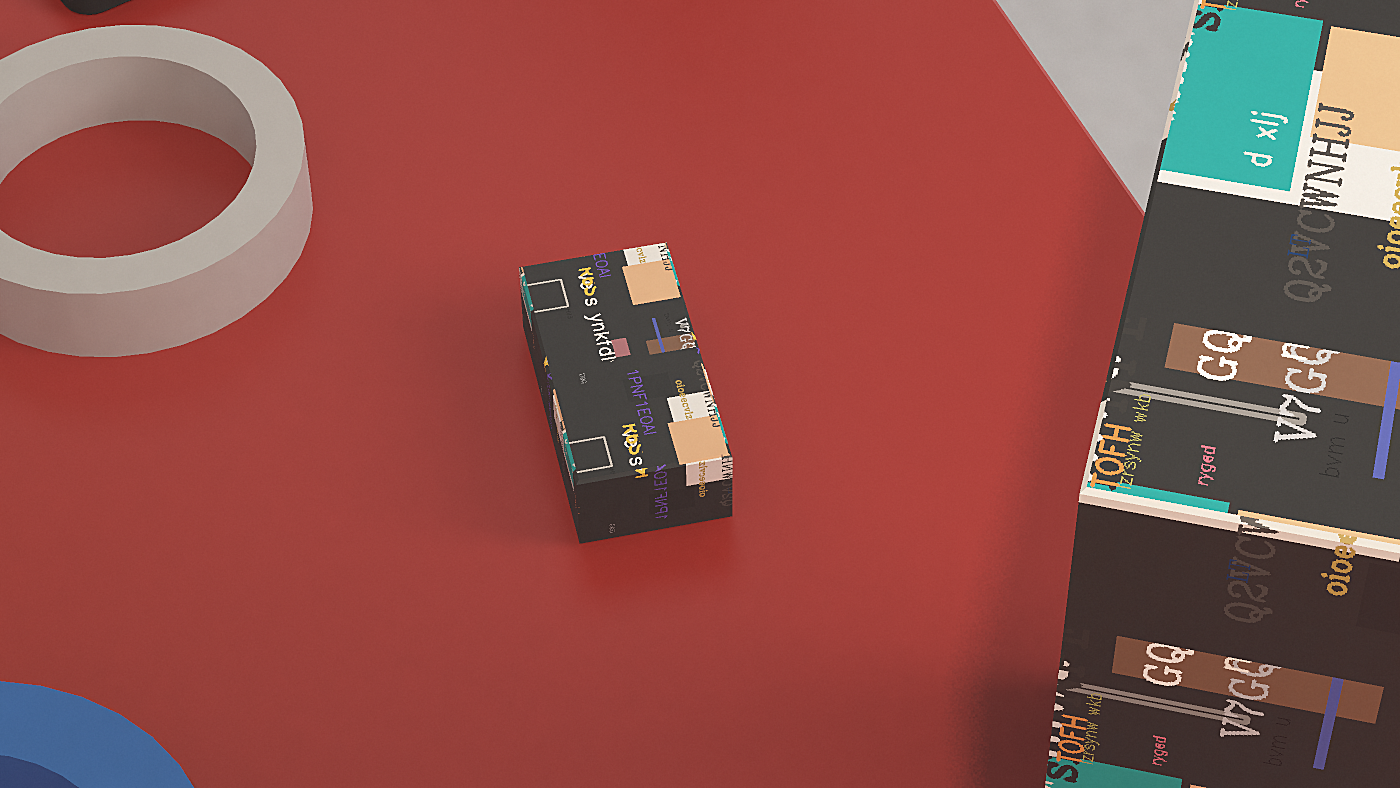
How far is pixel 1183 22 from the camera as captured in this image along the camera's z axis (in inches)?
92.62

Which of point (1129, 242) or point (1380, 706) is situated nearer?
point (1380, 706)

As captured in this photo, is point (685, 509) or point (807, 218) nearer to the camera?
point (685, 509)

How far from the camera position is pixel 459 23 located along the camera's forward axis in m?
0.965

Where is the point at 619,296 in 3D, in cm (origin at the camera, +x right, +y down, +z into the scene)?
(-2.0, -2.5, 86.1)

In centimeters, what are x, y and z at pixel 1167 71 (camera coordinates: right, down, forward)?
(32.0, -22.1, 232.0)

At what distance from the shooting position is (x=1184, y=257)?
509 mm

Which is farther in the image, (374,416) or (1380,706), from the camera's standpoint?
(374,416)

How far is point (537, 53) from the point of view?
957mm

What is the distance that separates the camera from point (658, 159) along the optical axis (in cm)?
92.8

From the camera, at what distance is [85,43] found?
36.44 inches

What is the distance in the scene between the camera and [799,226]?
91.1cm

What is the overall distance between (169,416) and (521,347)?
9.2 cm

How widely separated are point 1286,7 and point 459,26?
0.451 meters

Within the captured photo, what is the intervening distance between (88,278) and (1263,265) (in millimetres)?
433

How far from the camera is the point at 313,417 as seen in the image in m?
0.867

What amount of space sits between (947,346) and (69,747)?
0.262 metres
